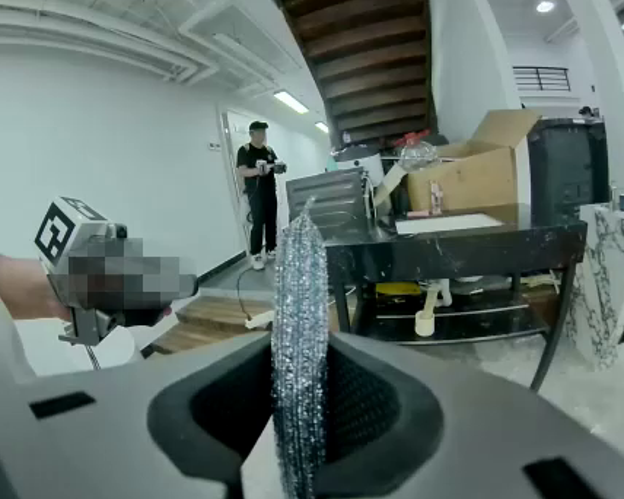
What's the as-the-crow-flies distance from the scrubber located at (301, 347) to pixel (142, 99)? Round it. 2.5m.
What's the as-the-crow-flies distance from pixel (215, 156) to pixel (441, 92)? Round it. 2.8m.
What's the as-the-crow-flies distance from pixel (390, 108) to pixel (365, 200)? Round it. 1.9m.
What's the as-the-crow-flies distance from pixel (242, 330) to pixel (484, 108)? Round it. 2.5m.
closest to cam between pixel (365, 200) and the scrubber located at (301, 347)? The scrubber located at (301, 347).
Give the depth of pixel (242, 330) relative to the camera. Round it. 1.6m.
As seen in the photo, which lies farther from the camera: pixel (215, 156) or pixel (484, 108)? Pixel (215, 156).
